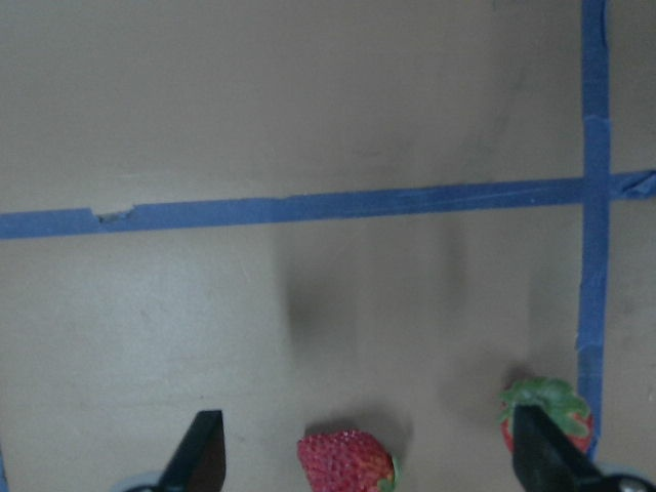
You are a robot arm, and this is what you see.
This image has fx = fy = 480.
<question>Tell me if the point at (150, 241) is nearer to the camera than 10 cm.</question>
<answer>no</answer>
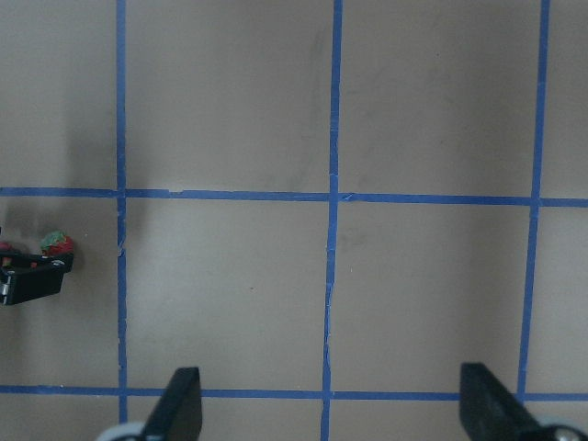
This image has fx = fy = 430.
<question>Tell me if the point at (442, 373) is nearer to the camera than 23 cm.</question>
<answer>no</answer>
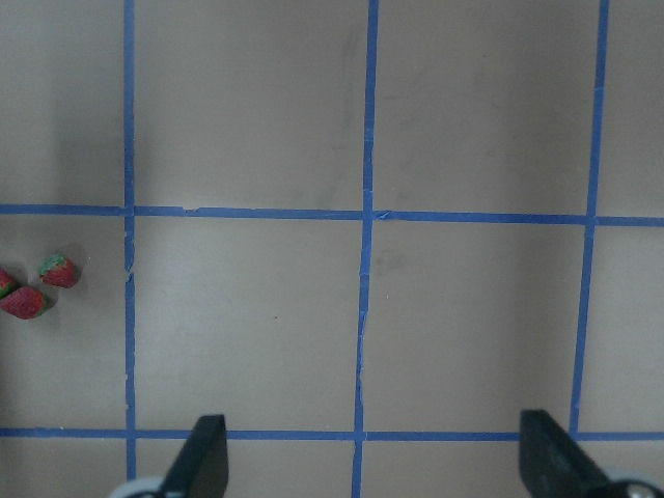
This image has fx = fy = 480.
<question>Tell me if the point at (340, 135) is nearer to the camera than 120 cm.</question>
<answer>yes</answer>
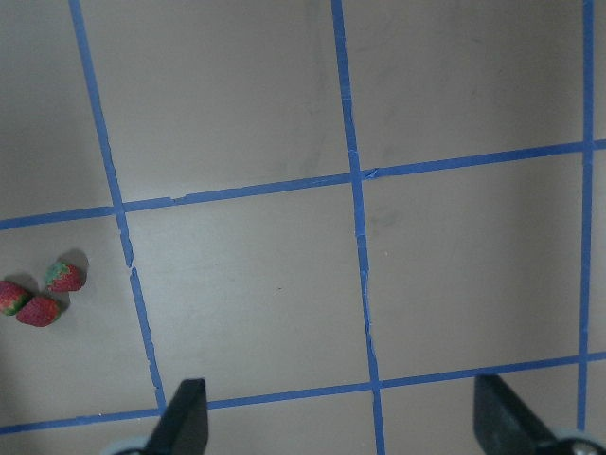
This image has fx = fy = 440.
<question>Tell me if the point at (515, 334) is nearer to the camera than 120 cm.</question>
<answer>yes</answer>
